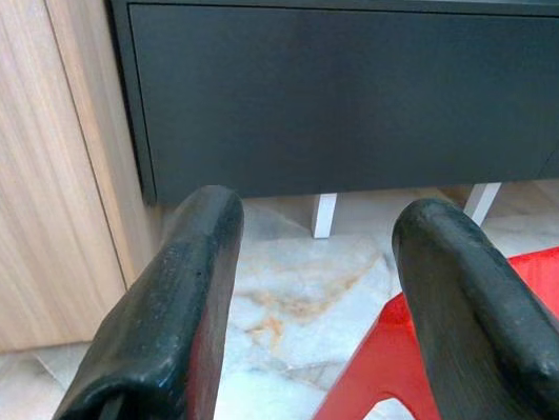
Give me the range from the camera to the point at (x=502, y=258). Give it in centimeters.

7.4 centimeters or so.

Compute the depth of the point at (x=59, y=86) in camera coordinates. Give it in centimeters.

It's roughly 38.4 centimeters from the lens.

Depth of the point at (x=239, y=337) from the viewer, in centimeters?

It's about 78.9 centimeters away.

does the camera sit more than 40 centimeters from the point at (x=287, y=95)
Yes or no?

Yes

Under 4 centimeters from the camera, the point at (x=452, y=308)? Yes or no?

No

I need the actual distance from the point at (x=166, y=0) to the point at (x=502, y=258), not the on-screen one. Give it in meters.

It's about 0.529 meters.

